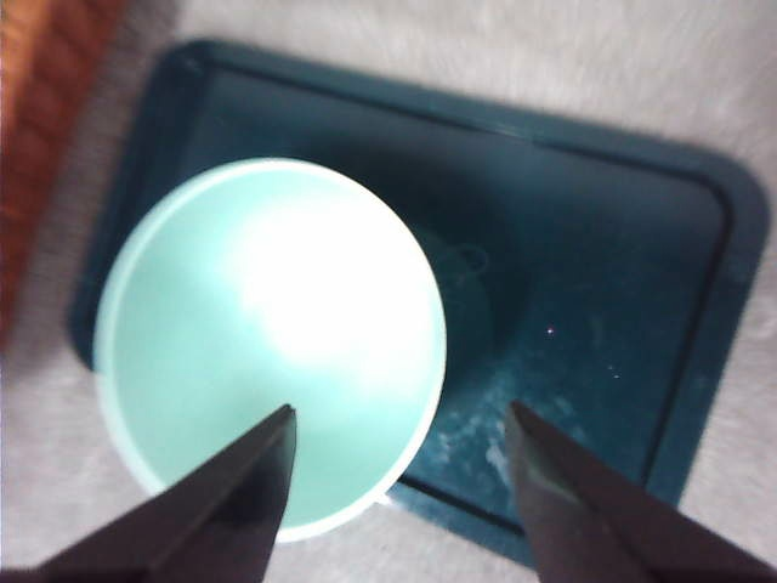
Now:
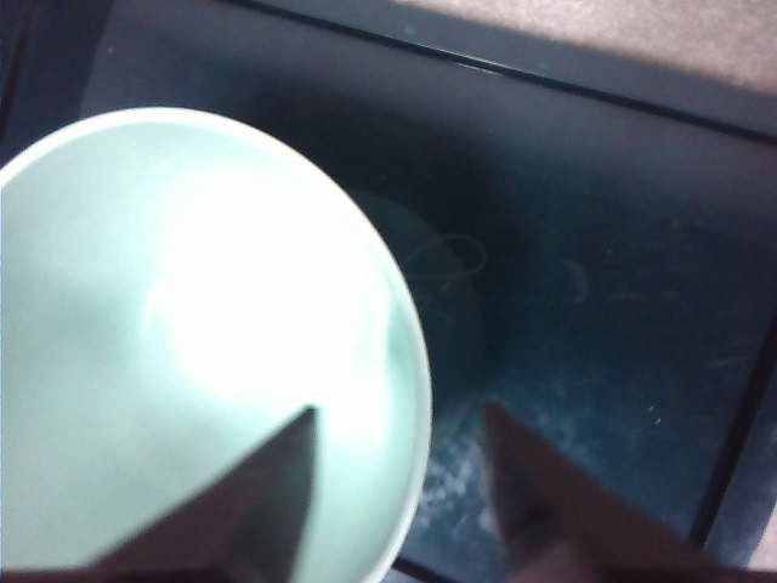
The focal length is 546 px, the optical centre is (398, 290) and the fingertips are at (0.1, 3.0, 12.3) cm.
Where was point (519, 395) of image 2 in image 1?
[513, 360]
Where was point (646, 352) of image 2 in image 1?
[606, 327]
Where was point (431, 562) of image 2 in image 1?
[450, 488]
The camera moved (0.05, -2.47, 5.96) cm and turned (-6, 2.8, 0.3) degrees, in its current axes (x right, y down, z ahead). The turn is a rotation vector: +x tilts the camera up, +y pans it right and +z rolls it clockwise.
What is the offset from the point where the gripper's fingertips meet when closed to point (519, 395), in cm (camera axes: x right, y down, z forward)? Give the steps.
Same point in image 1: (513, 360)
Lens distortion: small
With the camera's turn undone = (513, 360) rotated by (6, -2.8, -0.3) degrees = (485, 302)
Shift in y = 302 - 395 = -93 px
Pixels from centre = 302 - 290 = 12 px
Depth = (focal length * move down - pixels from centre * move ahead) / shift = (546 * (-2.47) - 12 * 5.96) / (-93) = (-1348.62 - 71.52) / (-93) = -1420.14 / (-93) = 15.3 cm
Right of the camera = (x - centre x) * depth / focal length = (519 - 398) * 15.3 / 546 = 3.4 cm
Down from the camera = (y - centre y) * depth / focal length = (395 - 290) * 15.3 / 546 = 2.9 cm
Offset = (right, down, depth) - fingertips = (3.4, 2.9, 15.3) - (0.1, 3.0, 12.3) = (3.3, -0.1, 3.0) cm
Would closing now pinch that exact spot? no
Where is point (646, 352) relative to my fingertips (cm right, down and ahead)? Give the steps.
Same point in image 1: (606, 327)
Lens distortion: small
With the camera's turn undone = (606, 327) rotated by (6, -2.8, -0.3) degrees = (576, 269)
Shift in y = 269 - 352 = -83 px
Pixels from centre = 269 - 290 = -21 px
Depth = (focal length * move down - pixels from centre * move ahead) / shift = (546 * (-2.47) - (-21) * 5.96) / (-83) = (-1348.62 - (-125.16)) / (-83) = -1223.46 / (-83) = 14.7 cm
Right of the camera = (x - centre x) * depth / focal length = (646 - 398) * 14.7 / 546 = 6.7 cm
Down from the camera = (y - centre y) * depth / focal length = (352 - 290) * 14.7 / 546 = 1.7 cm
Offset = (right, down, depth) - fingertips = (6.7, 1.7, 14.7) - (0.1, 3.0, 12.3) = (6.6, -1.3, 2.4) cm
Would closing now pinch that exact spot? no
